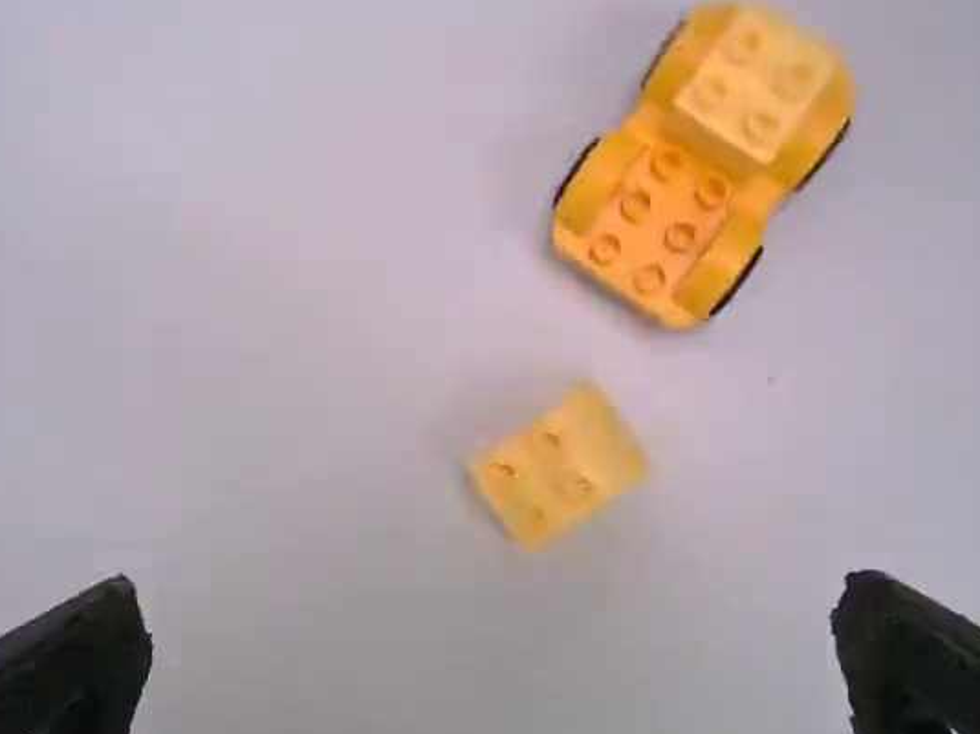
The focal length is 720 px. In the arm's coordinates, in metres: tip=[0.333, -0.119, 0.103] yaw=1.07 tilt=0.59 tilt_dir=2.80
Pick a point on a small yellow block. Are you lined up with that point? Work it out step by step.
Small yellow block: at (554, 474)
Spot straight below the gripper: (536, 522)
Gap right in the image ≈ 0.005 m
Gap up in the image ≈ 0.013 m
Image right, in the arm's axes = (cos(yaw), sin(yaw)) = (cos(1.07), sin(1.07)) = (0.480, 0.877)
Image up, in the arm's axes = (-sin(yaw), cos(yaw)) = (-0.877, 0.480)
Move = gap right × image right + gap up × image up = 0.005 × (0.480, 0.877) + 0.013 × (-0.877, 0.480) = (-0.009, 0.011) m
New position = tip + move = (0.333, -0.119) + (-0.009, 0.011) = (0.324, -0.108) m
Distance to move = √((-0.009)² + 0.011²) = 0.014 m
Lined up (within 0.02 m)? 0.014 < 0.02, so yes
